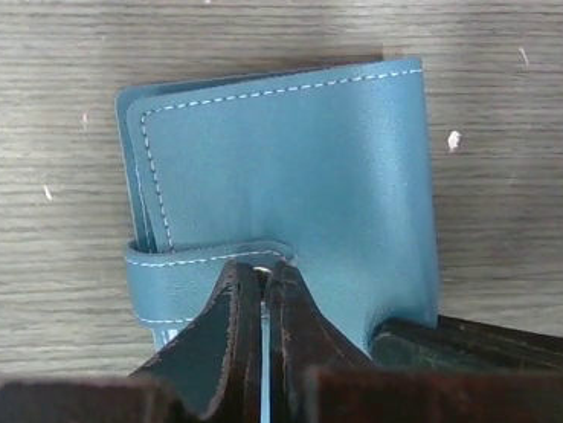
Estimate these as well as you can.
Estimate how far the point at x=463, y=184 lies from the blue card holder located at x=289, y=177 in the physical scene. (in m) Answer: Somewhere around 0.058 m.
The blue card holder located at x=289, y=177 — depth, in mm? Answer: Its depth is about 147 mm.
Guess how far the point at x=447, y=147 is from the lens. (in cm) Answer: That's 17.1 cm.
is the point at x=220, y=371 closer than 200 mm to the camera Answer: Yep.
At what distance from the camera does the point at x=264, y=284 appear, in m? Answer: I'd estimate 0.139 m.
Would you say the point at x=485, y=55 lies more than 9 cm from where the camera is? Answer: Yep.
